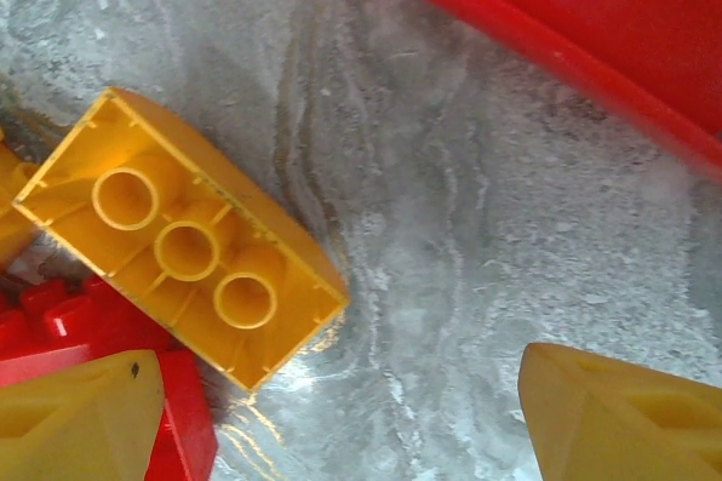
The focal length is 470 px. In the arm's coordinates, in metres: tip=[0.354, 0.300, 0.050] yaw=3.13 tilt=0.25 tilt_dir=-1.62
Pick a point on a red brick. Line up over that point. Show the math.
Red brick: pixel (55, 337)
Where the gripper would land: (339, 303)
Gap right in the image ≈ -0.059 m
Gap up in the image ≈ 0.006 m (measured parallel to the ground, though from here the point appears below the landing spot)
Image right, in the arm's axes = (cos(yaw), sin(yaw)) = (cos(3.13), sin(3.13)) = (-1.000, 0.012)
Image up, in the arm's axes = (-sin(yaw), cos(yaw)) = (-0.012, -1.000)
Move = gap right × image right + gap up × image up = -0.059 × (-1.000, 0.012) + 0.006 × (-0.012, -1.000) = (0.059, -0.007) m
Target = tip + move = (0.354, 0.300) + (0.059, -0.007) = (0.413, 0.293) m
Distance to move = √(0.059² + (-0.007)²) = 0.059 m
Already lined up (within 0.02 m)? 0.059 ≥ 0.02, so no
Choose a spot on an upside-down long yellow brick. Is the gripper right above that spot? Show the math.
Upside-down long yellow brick: pixel (183, 246)
Where the gripper would land: (339, 303)
Gap right in the image ≈ -0.033 m
Gap up in the image ≈ 0.023 m
Image right, in the arm's axes = (cos(yaw), sin(yaw)) = (cos(3.13), sin(3.13)) = (-1.000, 0.012)
Image up, in the arm's axes = (-sin(yaw), cos(yaw)) = (-0.012, -1.000)
Move = gap right × image right + gap up × image up = -0.033 × (-1.000, 0.012) + 0.023 × (-0.012, -1.000) = (0.033, -0.023) m
Target = tip + move = (0.354, 0.300) + (0.033, -0.023) = (0.387, 0.277) m
Distance to move = √(0.033² + (-0.023)²) = 0.040 m
Lined up (within 0.02 m)? 0.040 ≥ 0.02, so no
